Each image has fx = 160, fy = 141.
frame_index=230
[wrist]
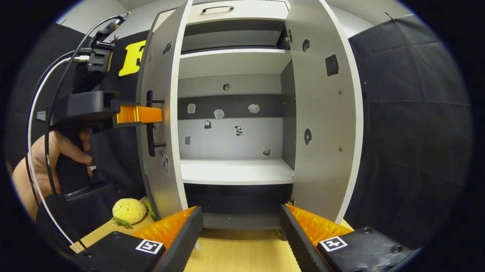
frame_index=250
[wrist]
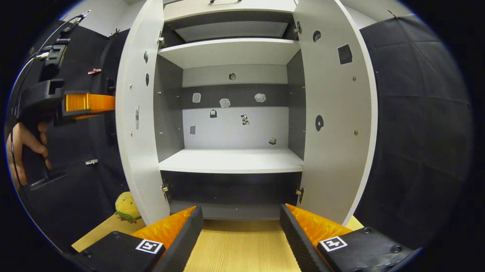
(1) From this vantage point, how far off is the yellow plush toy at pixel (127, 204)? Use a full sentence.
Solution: Seen from the camera, the yellow plush toy at pixel (127, 204) lies at a depth of 559 mm.
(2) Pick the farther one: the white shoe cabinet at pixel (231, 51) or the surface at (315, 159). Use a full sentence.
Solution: Of the pair the white shoe cabinet at pixel (231, 51) and the surface at (315, 159), the one farther out is the white shoe cabinet at pixel (231, 51).
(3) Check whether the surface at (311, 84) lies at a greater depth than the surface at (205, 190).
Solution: no
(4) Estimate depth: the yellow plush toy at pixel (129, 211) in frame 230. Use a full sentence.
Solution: The range from the camera to the yellow plush toy at pixel (129, 211) in frame 230 is 560 mm.
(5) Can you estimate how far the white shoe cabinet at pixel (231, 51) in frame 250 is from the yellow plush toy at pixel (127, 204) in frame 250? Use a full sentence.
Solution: The 3D distance between the yellow plush toy at pixel (127, 204) in frame 250 and the white shoe cabinet at pixel (231, 51) in frame 250 comes to 918 mm.
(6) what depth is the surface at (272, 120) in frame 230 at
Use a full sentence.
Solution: The distance between the lens and the surface at (272, 120) in frame 230 is 717 mm.
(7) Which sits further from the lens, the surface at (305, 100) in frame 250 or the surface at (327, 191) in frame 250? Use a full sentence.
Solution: Of the surface at (327, 191) in frame 250 and the surface at (305, 100) in frame 250, the one sitting further away is the surface at (305, 100) in frame 250.
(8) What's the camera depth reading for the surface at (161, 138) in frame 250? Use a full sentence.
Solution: The surface at (161, 138) in frame 250 lies at roughly 514 mm from the camera.
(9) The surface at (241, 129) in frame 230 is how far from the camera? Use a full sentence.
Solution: The estimated depth of the surface at (241, 129) in frame 230 from the camera is 732 mm.
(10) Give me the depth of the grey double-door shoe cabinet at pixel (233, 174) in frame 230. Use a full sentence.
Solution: Seen from the camera, the grey double-door shoe cabinet at pixel (233, 174) in frame 230 lies at a depth of 527 mm.
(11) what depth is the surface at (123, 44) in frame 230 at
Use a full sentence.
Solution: From the look of it, the surface at (123, 44) in frame 230 is 726 mm from the camera.
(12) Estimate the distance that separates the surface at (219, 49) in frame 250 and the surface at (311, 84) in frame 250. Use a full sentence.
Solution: In the real scene, the surface at (219, 49) in frame 250 and the surface at (311, 84) in frame 250 are separated by 348 mm, point to point.
